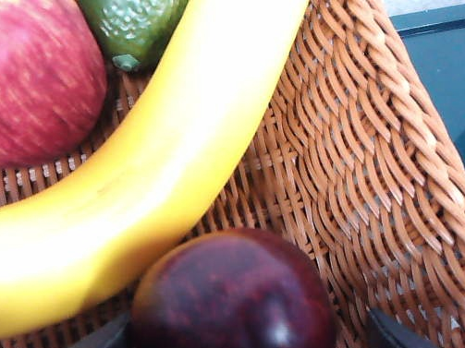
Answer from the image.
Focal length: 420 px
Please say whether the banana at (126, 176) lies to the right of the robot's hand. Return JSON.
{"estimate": false}
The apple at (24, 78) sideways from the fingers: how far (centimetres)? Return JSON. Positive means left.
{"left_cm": 6.8}
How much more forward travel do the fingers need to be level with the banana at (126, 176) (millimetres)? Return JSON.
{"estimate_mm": 24}
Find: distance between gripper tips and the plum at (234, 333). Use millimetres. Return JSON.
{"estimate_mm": 26}
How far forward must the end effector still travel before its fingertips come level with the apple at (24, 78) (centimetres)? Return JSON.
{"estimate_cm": 2.7}
